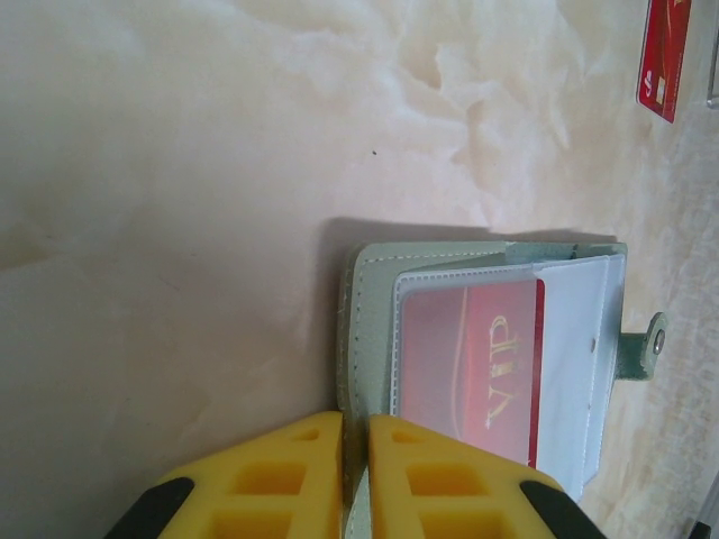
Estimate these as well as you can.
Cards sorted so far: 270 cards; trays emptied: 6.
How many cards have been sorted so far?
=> So far, 270 cards have been sorted.
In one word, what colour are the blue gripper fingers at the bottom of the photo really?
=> Yellow
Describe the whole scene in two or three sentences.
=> A gripper is closed around the edge of an open, grey-green card holder with a snap strap. A red card with gold lettering shows through the holder's sleeve, and another red card lies near the top right corner. Everything sits on a cream surface with a marble-like pattern.
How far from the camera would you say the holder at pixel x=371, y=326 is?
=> 9.1 cm
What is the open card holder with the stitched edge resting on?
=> The card holder is resting on a pale, marble-patterned surface.
